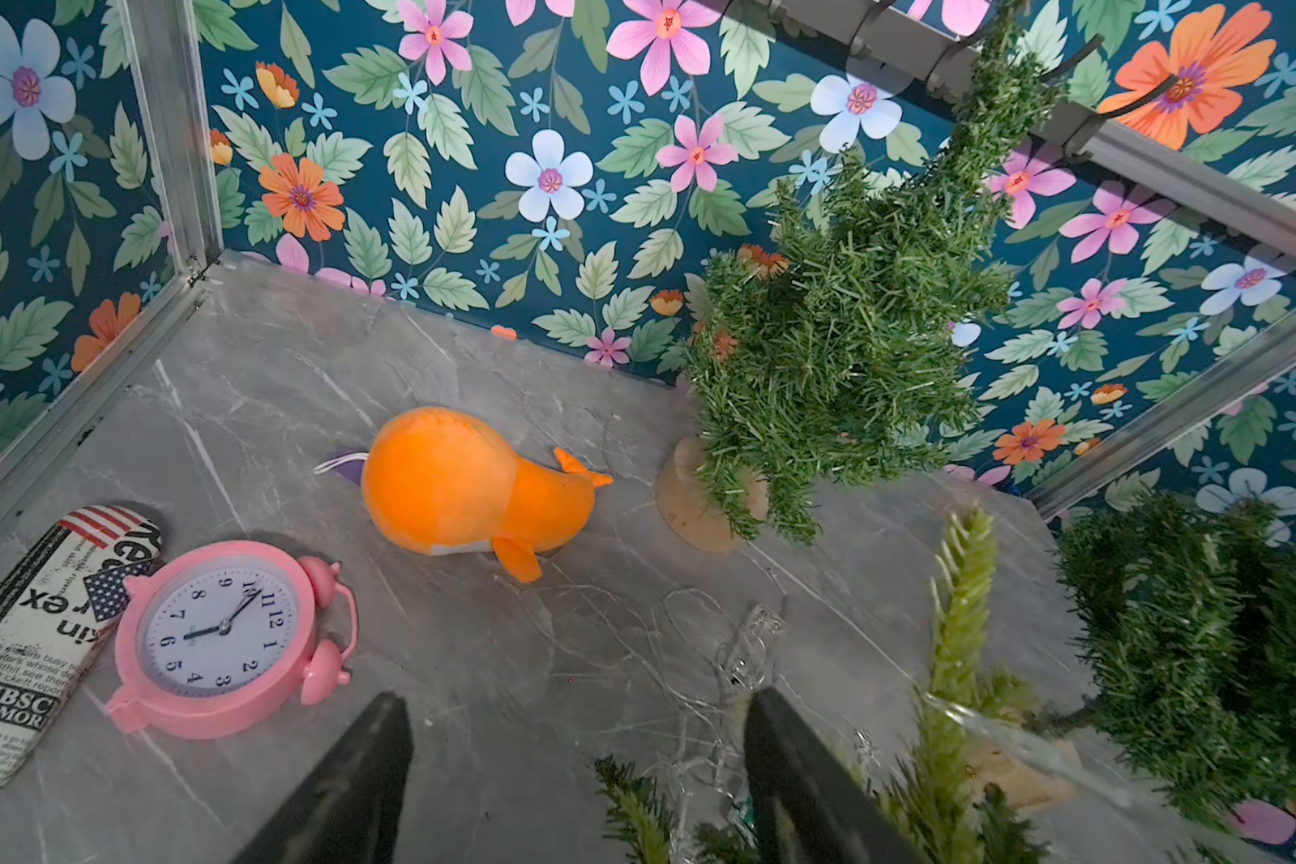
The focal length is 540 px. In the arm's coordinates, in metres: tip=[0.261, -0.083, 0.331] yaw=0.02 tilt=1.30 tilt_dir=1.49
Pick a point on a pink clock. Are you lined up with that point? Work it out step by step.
Pink clock: at (222, 634)
Where the gripper would land if lowered vertically: below the image
Offset right in the image ≈ -0.138 m
Offset up in the image ≈ 0.122 m
Image right, in the arm's axes = (cos(yaw), sin(yaw)) = (cos(0.02), sin(0.02)) = (1.000, 0.020)
Image up, in the arm's axes = (-sin(yaw), cos(yaw)) = (-0.020, 1.000)
Move = offset right * image right + offset up * image up = -0.138 * (1.000, 0.020) + 0.122 * (-0.020, 1.000) = (-0.140, 0.119) m
New position = tip + move = (0.261, -0.083) + (-0.140, 0.119) = (0.121, 0.036) m
Length of the move = sqrt((-0.140)^2 + 0.119^2) = 0.184 m
Lined up (within 0.02 m)? 0.184 >= 0.02, so no
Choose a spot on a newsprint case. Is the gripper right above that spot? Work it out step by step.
Newsprint case: at (3, 658)
Where the gripper would land if lowered vertically: below the image
Offset right in the image ≈ -0.234 m
Offset up in the image ≈ 0.094 m
Image right, in the arm's axes = (cos(yaw), sin(yaw)) = (cos(0.02), sin(0.02)) = (1.000, 0.020)
Image up, in the arm's axes = (-sin(yaw), cos(yaw)) = (-0.020, 1.000)
Move = offset right * image right + offset up * image up = -0.234 * (1.000, 0.020) + 0.094 * (-0.020, 1.000) = (-0.236, 0.089) m
New position = tip + move = (0.261, -0.083) + (-0.236, 0.089) = (0.025, 0.006) m
Length of the move = sqrt((-0.236)^2 + 0.089^2) = 0.252 m
Lined up (within 0.02 m)? 0.252 >= 0.02, so no
